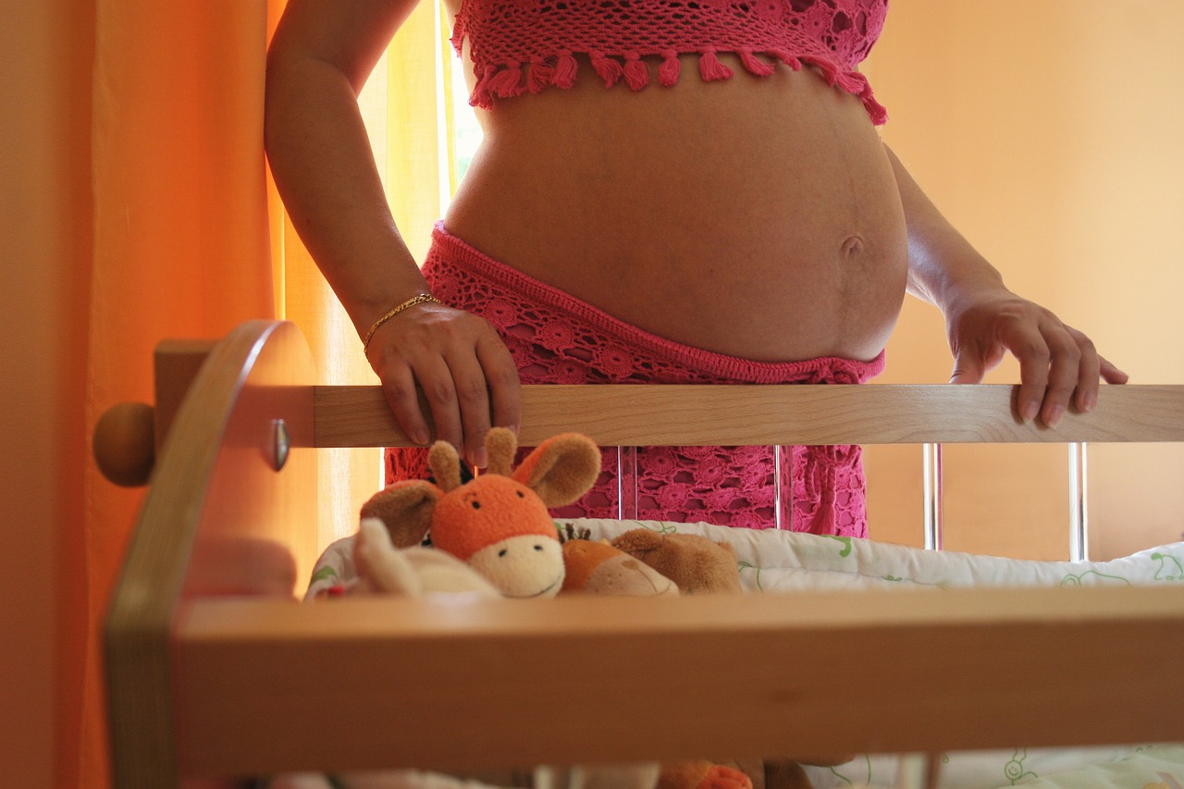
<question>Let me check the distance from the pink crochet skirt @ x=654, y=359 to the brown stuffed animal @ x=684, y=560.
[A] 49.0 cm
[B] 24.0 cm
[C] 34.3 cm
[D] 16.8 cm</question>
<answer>[B] 24.0 cm</answer>
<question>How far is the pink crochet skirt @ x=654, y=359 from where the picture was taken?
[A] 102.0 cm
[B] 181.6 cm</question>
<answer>[A] 102.0 cm</answer>
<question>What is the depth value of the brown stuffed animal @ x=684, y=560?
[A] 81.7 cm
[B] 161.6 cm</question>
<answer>[A] 81.7 cm</answer>
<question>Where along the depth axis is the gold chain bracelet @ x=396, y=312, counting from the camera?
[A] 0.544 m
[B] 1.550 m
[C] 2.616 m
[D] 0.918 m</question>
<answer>[D] 0.918 m</answer>
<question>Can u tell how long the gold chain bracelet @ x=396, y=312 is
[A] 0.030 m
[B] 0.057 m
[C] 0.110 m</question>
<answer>[B] 0.057 m</answer>
